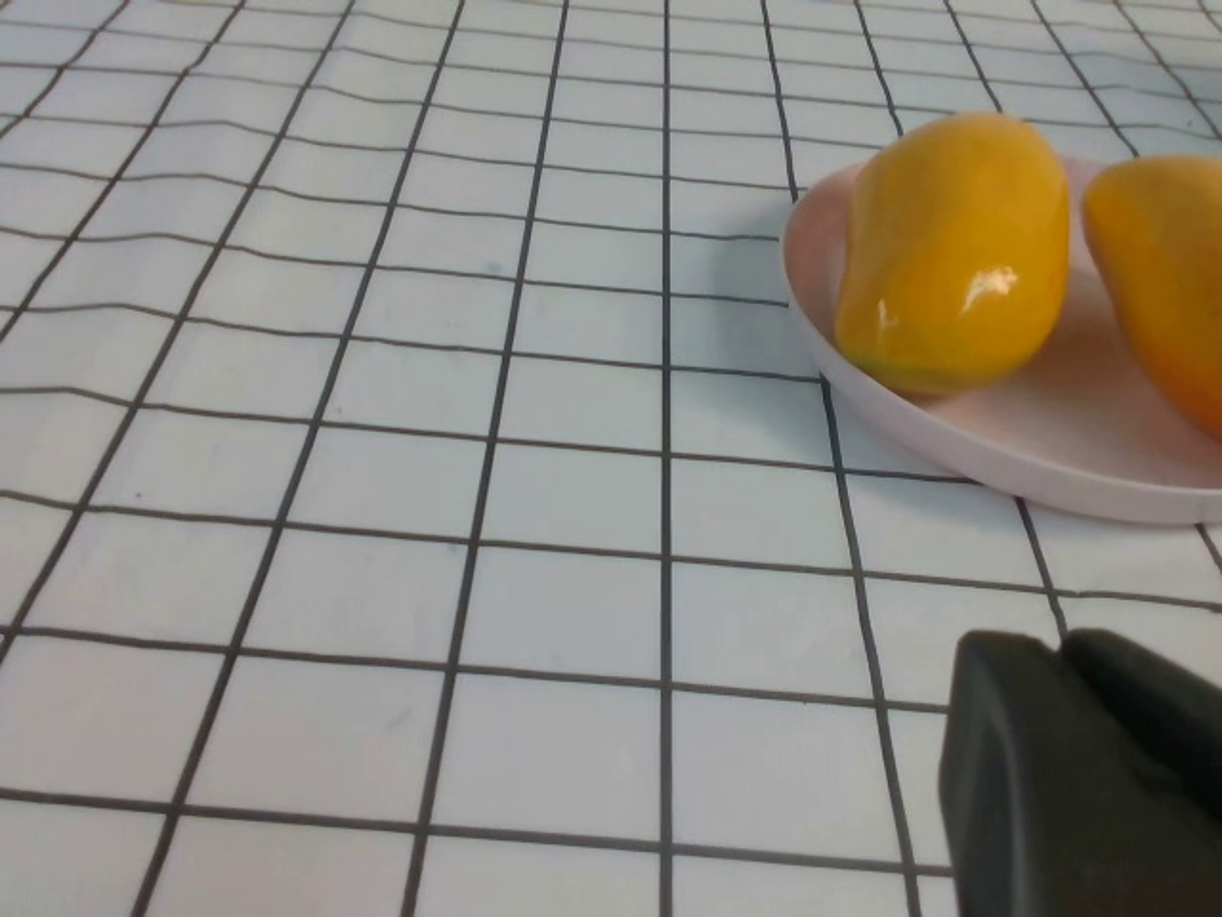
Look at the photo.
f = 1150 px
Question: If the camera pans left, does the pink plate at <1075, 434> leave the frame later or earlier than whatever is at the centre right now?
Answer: earlier

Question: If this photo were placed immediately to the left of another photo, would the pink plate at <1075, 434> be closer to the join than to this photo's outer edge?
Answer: yes

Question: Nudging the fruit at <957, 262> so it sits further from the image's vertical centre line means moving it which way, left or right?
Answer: right

